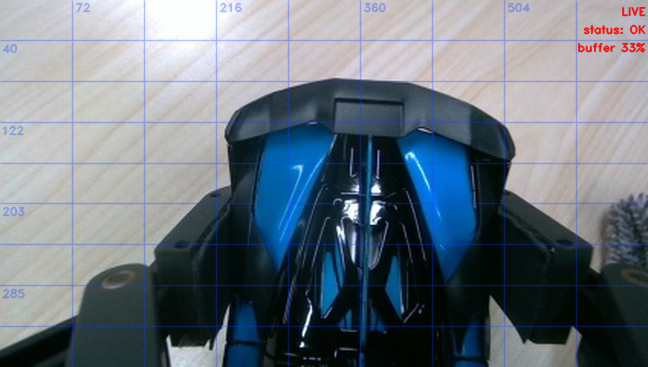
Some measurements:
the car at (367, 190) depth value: 77 mm
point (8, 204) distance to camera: 128 mm
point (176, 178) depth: 131 mm
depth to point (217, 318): 73 mm
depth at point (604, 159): 131 mm
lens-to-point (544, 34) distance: 153 mm
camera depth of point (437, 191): 75 mm
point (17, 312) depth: 114 mm
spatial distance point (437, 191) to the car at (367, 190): 16 mm
